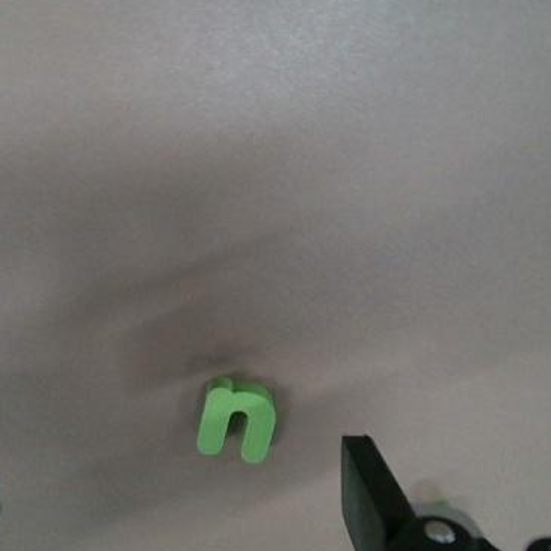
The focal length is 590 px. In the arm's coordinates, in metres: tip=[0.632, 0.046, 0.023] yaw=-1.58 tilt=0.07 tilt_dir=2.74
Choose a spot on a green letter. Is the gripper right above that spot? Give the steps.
Green letter: at (227, 397)
Going straight down, the gripper lands at: (177, 398)
Offset right in the picture ≈ 0.016 m
Offset up in the picture ≈ 0.003 m
Picture right, in the arm's axes = (cos(yaw), sin(yaw)) = (cos(-1.58), sin(-1.58)) = (-0.009, -1.000)
Picture up, in the arm's axes = (-sin(yaw), cos(yaw)) = (1.000, -0.009)
Move = offset right · picture right + offset up · picture up = 0.016 · (-0.009, -1.000) + 0.003 · (1.000, -0.009) = (0.003, -0.016) m
New position = tip + move = (0.632, 0.046) + (0.003, -0.016) = (0.635, 0.030) m
Distance to move = √(0.003² + (-0.016)²) = 0.016 m
Lined up (within 0.02 m)? 0.016 < 0.02, so yes
